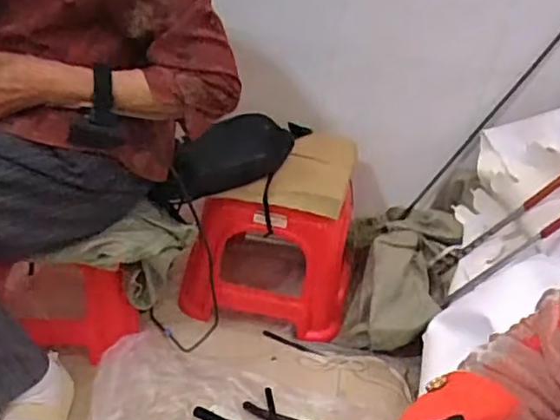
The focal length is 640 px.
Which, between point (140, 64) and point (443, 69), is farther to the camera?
point (443, 69)

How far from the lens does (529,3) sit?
1.261 m

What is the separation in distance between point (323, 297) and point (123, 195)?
500mm

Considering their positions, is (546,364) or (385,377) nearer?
(546,364)

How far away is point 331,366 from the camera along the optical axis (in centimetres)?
114.2

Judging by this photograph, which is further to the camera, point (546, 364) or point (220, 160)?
point (220, 160)

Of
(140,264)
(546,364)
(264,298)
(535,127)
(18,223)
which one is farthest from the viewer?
(535,127)

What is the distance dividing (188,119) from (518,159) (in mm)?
686

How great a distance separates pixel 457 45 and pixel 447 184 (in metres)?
0.294

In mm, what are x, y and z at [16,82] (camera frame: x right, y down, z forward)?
(-315, -152, 757)

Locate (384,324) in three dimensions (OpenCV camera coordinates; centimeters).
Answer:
(18.6, 20.8, 115.7)

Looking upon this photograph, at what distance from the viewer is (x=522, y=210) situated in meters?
1.219

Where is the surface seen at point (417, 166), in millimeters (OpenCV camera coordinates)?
(316, -99, 1508)

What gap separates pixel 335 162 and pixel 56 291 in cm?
56.8

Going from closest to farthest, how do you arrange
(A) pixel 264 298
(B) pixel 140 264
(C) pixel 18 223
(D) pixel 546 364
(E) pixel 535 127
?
(D) pixel 546 364 < (C) pixel 18 223 < (B) pixel 140 264 < (A) pixel 264 298 < (E) pixel 535 127

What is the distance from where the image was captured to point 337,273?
1.249m

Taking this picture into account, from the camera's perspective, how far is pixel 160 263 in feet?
3.240

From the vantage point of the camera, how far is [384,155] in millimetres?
1438

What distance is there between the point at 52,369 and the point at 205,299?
329 mm

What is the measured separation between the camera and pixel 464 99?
139.1 centimetres

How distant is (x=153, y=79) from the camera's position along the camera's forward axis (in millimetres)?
829

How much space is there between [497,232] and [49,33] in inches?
34.24

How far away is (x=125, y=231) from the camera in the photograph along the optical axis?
931 millimetres
